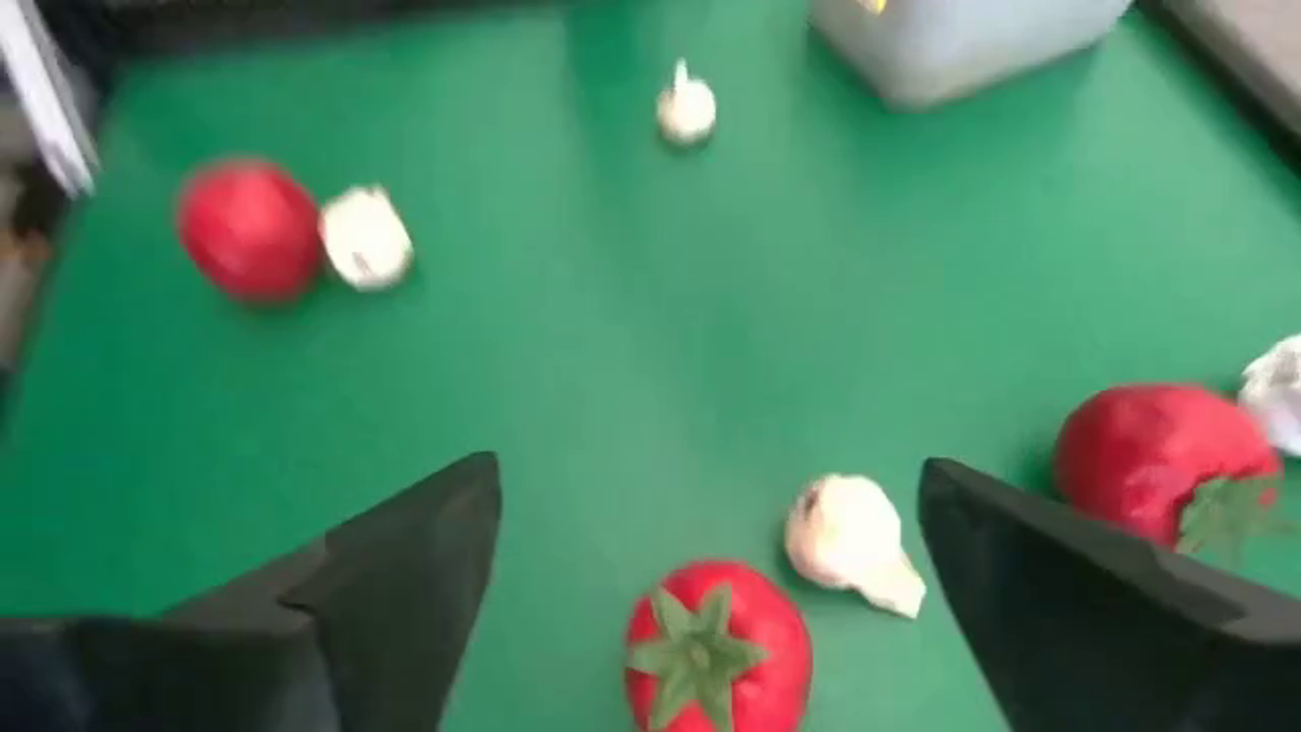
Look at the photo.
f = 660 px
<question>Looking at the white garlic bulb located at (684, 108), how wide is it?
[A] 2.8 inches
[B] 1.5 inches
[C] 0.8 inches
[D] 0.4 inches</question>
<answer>B</answer>
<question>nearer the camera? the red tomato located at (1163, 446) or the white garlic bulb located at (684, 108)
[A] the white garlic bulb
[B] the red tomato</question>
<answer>B</answer>
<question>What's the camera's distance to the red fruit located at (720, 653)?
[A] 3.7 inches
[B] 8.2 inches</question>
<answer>B</answer>
